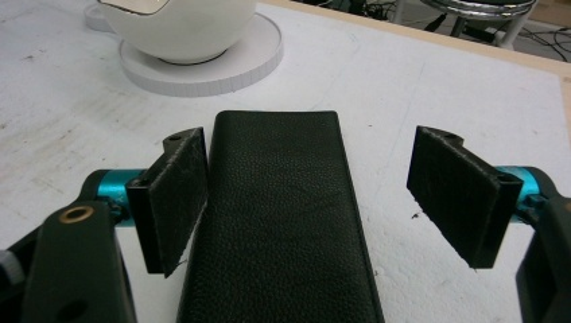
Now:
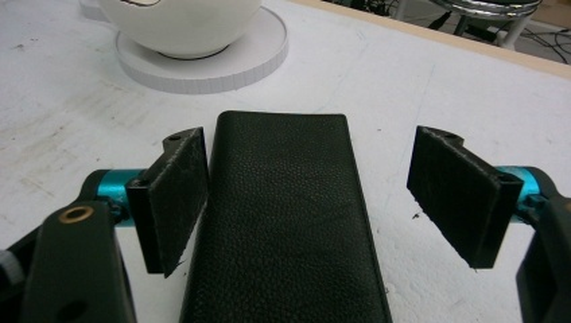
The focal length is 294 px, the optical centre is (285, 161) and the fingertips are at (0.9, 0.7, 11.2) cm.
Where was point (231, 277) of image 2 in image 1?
[228, 260]
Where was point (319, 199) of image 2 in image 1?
[311, 189]
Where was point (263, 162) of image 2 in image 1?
[258, 156]
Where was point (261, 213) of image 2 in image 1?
[256, 202]
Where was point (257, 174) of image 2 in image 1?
[253, 167]
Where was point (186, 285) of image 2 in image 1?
[185, 276]
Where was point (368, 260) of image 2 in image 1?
[356, 243]
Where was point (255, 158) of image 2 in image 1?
[250, 152]
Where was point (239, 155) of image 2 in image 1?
[235, 150]
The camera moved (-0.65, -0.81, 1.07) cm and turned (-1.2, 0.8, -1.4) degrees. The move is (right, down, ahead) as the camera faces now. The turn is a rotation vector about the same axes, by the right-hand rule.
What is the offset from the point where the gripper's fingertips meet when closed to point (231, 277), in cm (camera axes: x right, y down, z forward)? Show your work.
Match in image 1: (228, 260)
Lens distortion: small
Without the rotation = (228, 260) rotated by (1.2, -0.8, 1.4) degrees = (222, 252)
Parallax in y = 252 - 277 = -25 px
Pixels from centre = 252 - 161 = 91 px
Depth = (focal length × move down - pixels from centre × move ahead) / parallax = (294 × (-0.81) - 91 × 1.07) / (-25) = (-238.14 - 97.37) / (-25) = -335.51 / (-25) = 13.4 cm
Right of the camera = (x - centre x) × depth / focal length = (231 - 285) × 13.4 / 294 = -2.5 cm
Down from the camera = (y - centre y) × depth / focal length = (277 - 161) × 13.4 / 294 = 5.3 cm
Offset = (right, down, depth) - fingertips = (-2.5, 5.3, 13.4) - (0.9, 0.7, 11.2) = (-3.4, 4.6, 2.2) cm
Is that point where the fingertips would close? no
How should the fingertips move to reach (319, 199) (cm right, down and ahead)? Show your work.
Match in image 1: (311, 189)
Lens distortion: small
Without the rotation = (311, 189) rotated by (1.2, -0.8, 1.4) degrees = (306, 183)
Parallax in y = 183 - 199 = -16 px
Pixels from centre = 183 - 161 = 22 px
Depth = (focal length × move down - pixels from centre × move ahead) / parallax = (294 × (-0.81) - 22 × 1.07) / (-16) = (-238.14 - 23.54) / (-16) = -261.68 / (-16) = 16.4 cm
Right of the camera = (x - centre x) × depth / focal length = (319 - 285) × 16.4 / 294 = 1.9 cm
Down from the camera = (y - centre y) × depth / focal length = (199 - 161) × 16.4 / 294 = 2.1 cm
Offset = (right, down, depth) - fingertips = (1.9, 2.1, 16.4) - (0.9, 0.7, 11.2) = (1.0, 1.4, 5.2) cm
Is that point where the fingertips would close? no
